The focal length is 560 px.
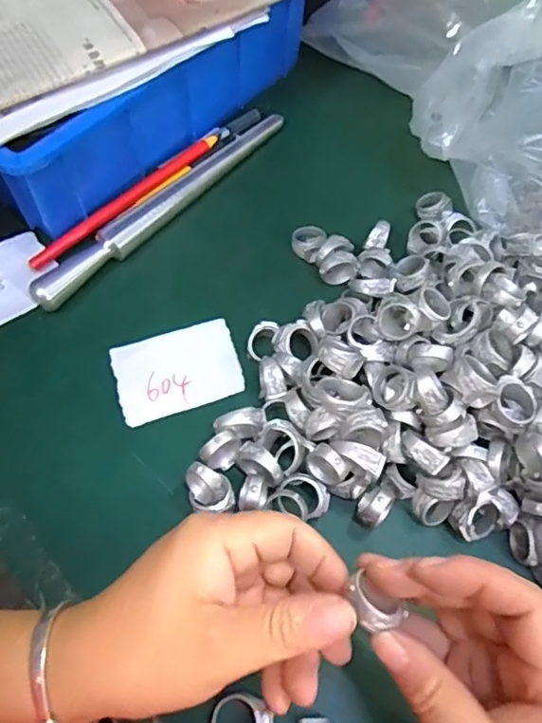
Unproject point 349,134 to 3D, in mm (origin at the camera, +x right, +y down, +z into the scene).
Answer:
(65, -189, 468)

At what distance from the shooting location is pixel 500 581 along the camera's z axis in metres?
0.20

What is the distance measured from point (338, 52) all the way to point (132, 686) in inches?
18.40

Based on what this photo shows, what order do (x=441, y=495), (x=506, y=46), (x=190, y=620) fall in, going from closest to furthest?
(x=190, y=620) → (x=441, y=495) → (x=506, y=46)

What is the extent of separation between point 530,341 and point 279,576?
19.6cm

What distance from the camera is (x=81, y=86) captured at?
1.094 ft

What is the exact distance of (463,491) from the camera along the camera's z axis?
0.976 ft

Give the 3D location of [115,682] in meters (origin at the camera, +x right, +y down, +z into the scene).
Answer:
(-0.056, 0.116, 0.204)

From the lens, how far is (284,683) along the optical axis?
23.0 centimetres

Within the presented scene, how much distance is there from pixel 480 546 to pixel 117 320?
263 millimetres

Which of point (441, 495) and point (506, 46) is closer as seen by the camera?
point (441, 495)

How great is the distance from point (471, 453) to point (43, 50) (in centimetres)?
34.1

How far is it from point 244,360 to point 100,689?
0.20m

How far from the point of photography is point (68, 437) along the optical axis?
33.7 cm

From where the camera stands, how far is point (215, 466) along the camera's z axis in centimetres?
32.3

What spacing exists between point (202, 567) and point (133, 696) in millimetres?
50

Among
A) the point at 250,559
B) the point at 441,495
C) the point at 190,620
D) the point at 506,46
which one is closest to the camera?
the point at 190,620

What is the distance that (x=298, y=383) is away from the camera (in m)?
0.34

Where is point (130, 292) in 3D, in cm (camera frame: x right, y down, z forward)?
(-9.6, -4.7, 38.5)

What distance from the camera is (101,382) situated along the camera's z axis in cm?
35.2

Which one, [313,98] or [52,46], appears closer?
[52,46]

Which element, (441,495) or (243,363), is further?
(243,363)

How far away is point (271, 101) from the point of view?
46.7cm
